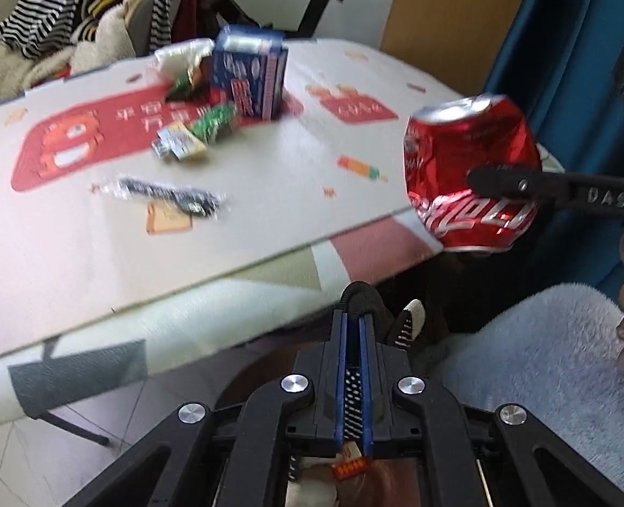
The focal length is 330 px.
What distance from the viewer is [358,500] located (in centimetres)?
42.8

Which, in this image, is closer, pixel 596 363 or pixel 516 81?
pixel 596 363

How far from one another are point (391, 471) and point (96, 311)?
0.463 meters

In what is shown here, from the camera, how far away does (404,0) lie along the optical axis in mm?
588

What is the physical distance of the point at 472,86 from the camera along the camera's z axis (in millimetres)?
687

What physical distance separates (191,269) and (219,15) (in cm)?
122.0

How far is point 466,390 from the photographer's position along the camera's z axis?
1.123ft

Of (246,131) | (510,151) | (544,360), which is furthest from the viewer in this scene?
(246,131)

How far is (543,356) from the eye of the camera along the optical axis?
0.246m

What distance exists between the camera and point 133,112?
35.5cm

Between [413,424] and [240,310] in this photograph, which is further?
[240,310]

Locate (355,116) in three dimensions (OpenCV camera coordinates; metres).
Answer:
(0.054, -0.175, 0.400)

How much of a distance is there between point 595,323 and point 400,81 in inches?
19.50

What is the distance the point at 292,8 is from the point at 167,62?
107.3cm

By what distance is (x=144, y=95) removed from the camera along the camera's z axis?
38.6 cm

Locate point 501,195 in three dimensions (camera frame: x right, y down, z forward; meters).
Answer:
(0.113, -0.034, 0.174)

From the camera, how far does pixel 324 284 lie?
9.49 inches

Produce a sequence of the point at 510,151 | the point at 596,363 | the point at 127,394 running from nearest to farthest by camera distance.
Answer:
1. the point at 510,151
2. the point at 596,363
3. the point at 127,394

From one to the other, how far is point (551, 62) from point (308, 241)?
733 mm

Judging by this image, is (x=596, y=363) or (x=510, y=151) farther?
(x=596, y=363)

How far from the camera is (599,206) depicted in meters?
0.104

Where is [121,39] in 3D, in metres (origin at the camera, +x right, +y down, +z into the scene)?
(-0.438, -0.451, 0.528)

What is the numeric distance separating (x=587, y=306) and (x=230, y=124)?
1.330 ft
